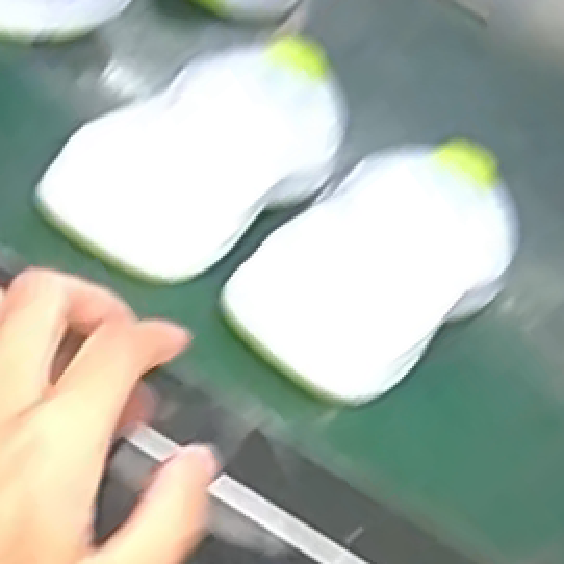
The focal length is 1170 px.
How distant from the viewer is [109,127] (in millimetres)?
485

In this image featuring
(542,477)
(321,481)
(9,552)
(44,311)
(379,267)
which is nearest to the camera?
(9,552)

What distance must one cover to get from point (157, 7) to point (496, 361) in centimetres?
32.1

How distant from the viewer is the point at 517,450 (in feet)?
1.48

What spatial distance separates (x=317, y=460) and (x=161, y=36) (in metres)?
0.35

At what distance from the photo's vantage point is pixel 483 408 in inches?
18.22

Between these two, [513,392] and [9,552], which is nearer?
[9,552]

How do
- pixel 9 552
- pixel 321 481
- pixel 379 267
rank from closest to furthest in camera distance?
pixel 9 552, pixel 321 481, pixel 379 267

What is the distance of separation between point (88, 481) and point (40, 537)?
0.02 meters

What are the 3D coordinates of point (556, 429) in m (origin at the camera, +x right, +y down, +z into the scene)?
(0.111, 0.060, 0.476)

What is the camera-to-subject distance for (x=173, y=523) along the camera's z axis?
1.049ft

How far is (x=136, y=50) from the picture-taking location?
64.1cm

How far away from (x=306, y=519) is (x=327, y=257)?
14.5 cm

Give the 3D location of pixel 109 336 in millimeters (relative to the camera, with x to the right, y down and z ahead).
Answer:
(-50, 16, 338)

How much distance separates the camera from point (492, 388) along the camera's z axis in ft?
1.56

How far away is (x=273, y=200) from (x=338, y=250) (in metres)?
0.04

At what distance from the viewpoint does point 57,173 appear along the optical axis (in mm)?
455

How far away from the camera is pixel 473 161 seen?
615 mm

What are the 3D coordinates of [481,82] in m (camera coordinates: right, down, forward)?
(0.135, -0.135, 0.803)

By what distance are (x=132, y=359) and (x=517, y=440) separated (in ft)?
0.61

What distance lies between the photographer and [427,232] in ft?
1.75

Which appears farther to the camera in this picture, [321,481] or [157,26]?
[157,26]
